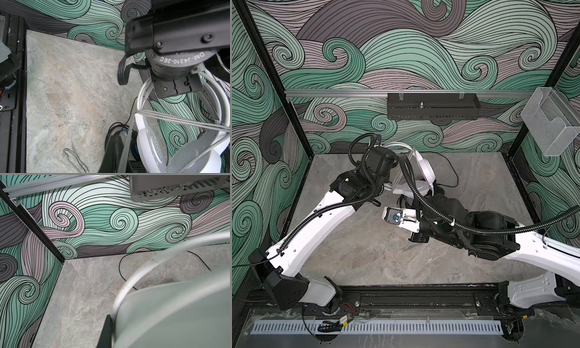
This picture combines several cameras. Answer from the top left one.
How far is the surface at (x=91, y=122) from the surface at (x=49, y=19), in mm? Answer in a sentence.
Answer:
The estimated distance from the surface at (x=49, y=19) to the surface at (x=91, y=122) is 537 mm.
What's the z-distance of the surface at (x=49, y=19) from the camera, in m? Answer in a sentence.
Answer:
The surface at (x=49, y=19) appears at a camera distance of 0.497 m.
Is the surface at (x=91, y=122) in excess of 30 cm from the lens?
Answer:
yes
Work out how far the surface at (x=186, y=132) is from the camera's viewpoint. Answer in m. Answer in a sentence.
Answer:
Seen from the camera, the surface at (x=186, y=132) lies at a depth of 0.593 m.
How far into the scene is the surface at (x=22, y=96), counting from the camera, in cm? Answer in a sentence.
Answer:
The camera sees the surface at (x=22, y=96) at a depth of 35.3 cm.
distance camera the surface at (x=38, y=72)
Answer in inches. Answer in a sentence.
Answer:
Looking through the camera, the surface at (x=38, y=72) is about 16.1 in away.
